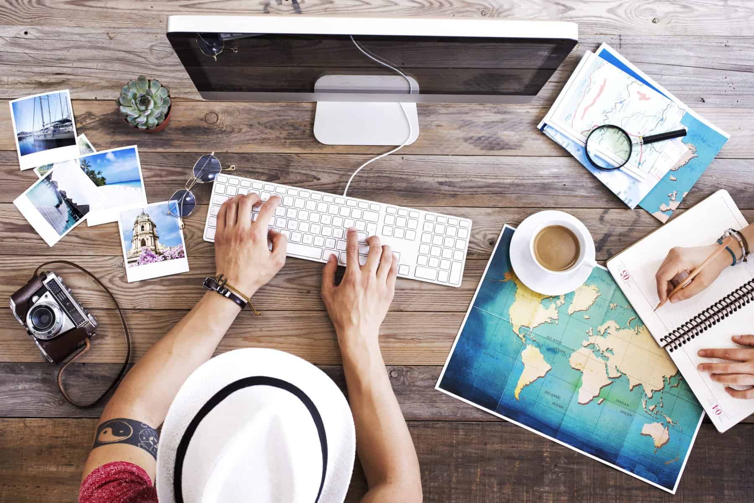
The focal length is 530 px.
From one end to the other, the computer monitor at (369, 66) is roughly 504 millimeters.
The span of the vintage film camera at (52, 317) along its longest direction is 134 millimeters.
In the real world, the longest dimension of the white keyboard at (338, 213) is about 428 millimeters.
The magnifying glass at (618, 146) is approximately 73 millimeters in width.
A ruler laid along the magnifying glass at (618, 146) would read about 176 millimeters.
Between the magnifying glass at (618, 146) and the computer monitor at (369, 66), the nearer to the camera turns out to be the computer monitor.
